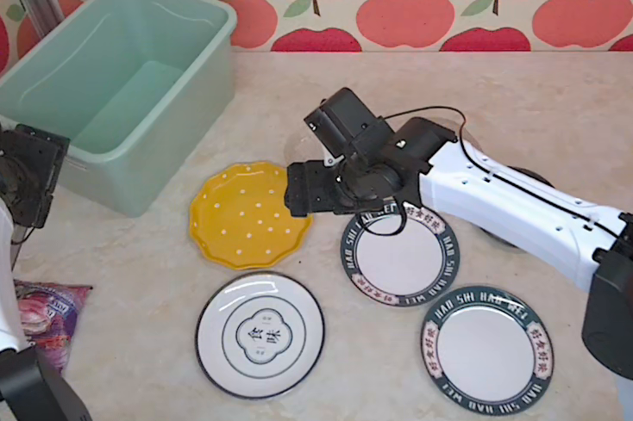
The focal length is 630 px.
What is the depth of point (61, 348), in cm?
86.6
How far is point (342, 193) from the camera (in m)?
0.74
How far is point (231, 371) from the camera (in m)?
0.85
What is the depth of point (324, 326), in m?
0.88
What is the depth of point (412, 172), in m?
0.60
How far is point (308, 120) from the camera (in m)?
0.70
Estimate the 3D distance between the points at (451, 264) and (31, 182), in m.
0.58
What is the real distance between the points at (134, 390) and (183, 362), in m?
0.07
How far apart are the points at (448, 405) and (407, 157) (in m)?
0.40
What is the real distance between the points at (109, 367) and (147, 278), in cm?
13.7
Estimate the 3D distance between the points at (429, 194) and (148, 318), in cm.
52.1
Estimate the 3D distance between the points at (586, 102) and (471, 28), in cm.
25.7
